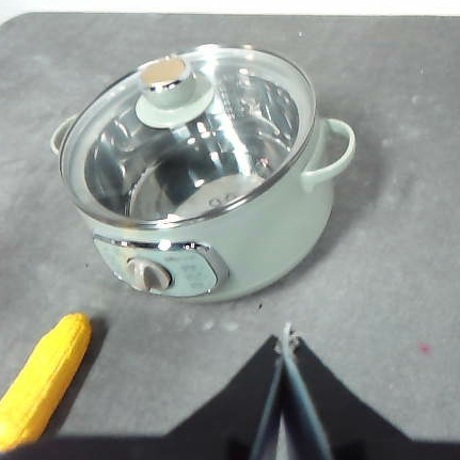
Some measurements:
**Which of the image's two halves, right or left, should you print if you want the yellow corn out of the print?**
Right

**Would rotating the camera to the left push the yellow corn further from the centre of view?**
No

